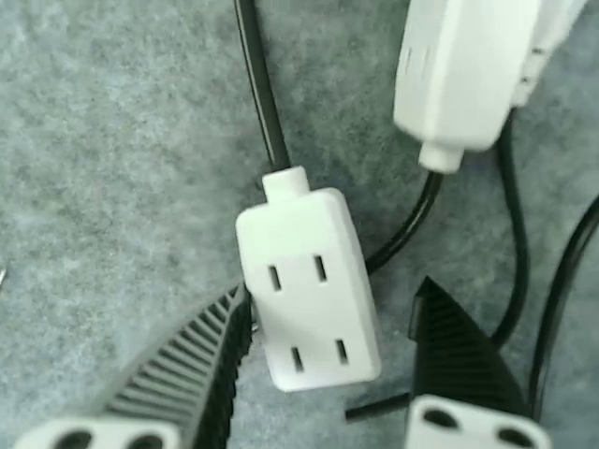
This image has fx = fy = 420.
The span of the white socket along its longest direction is 2 in.
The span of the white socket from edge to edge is 1 in.
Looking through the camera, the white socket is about 4 in away.
